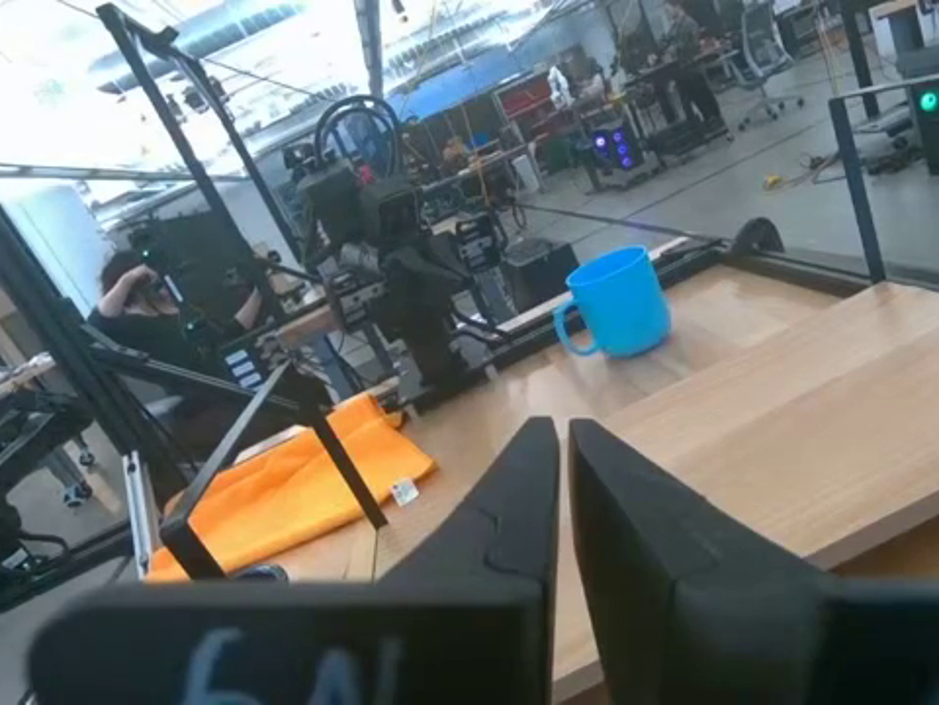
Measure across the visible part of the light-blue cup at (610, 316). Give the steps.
Real size ≈ 10.2 cm
Opposite edges: (592, 260), (624, 355)
Apparent size = √((624 − 592)² + (355 − 260)²) = 100 px
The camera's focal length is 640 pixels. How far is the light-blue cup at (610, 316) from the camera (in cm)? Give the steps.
Distance = focal length × real size / apparent size = 640 × 10.2 / 100 = 65.3 cm
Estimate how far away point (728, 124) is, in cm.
418.2
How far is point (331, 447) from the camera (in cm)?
42.3
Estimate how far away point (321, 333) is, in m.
2.083
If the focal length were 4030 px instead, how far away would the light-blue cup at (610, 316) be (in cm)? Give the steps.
Distance = focal length × real size / apparent size = 4030 × 10.2 / 100 = 411.1 cm
